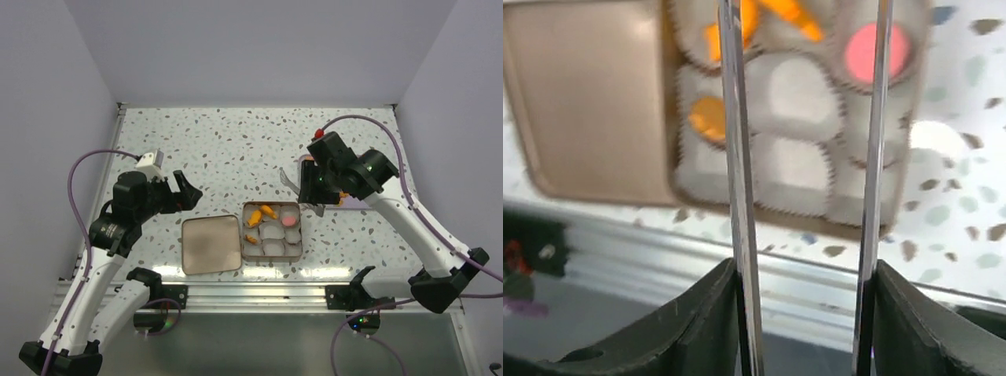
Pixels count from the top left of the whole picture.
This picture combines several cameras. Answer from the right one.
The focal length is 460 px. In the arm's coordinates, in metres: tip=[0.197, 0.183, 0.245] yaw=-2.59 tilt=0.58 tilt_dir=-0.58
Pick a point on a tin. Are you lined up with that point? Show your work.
Tin: at (798, 97)
Going straight down, the gripper lands at: (885, 141)
Offset right in the image ≈ -0.067 m
Offset up in the image ≈ 0.030 m
Image right, in the arm's axes = (cos(yaw), sin(yaw)) = (cos(-2.59), sin(-2.59)) = (-0.852, -0.524)
Image up, in the arm's axes = (-sin(yaw), cos(yaw)) = (0.524, -0.852)
Move = offset right × image right + offset up × image up = -0.067 × (-0.852, -0.524) + 0.030 × (0.524, -0.852) = (0.073, 0.010) m
New position = tip + move = (0.197, 0.183) + (0.073, 0.010) = (0.270, 0.193) m
Length of the move = √(0.073² + 0.010²) = 0.074 m
Lined up (within 0.02 m)? 0.074 ≥ 0.02, so no
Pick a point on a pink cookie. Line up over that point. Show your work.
Pink cookie: at (871, 51)
Going straight down, the gripper lands at: (885, 141)
Offset right in the image ≈ -0.013 m
Offset up in the image ≈ 0.062 m
Image right, in the arm's axes = (cos(yaw), sin(yaw)) = (cos(-2.59), sin(-2.59)) = (-0.852, -0.524)
Image up, in the arm's axes = (-sin(yaw), cos(yaw)) = (0.524, -0.852)
Move = offset right × image right + offset up × image up = -0.013 × (-0.852, -0.524) + 0.062 × (0.524, -0.852) = (0.044, -0.046) m
New position = tip + move = (0.197, 0.183) + (0.044, -0.046) = (0.241, 0.137) m
Length of the move = √(0.044² + (-0.046)²) = 0.064 m
Lined up to begin with (within 0.02 m)? 0.064 ≥ 0.02, so no
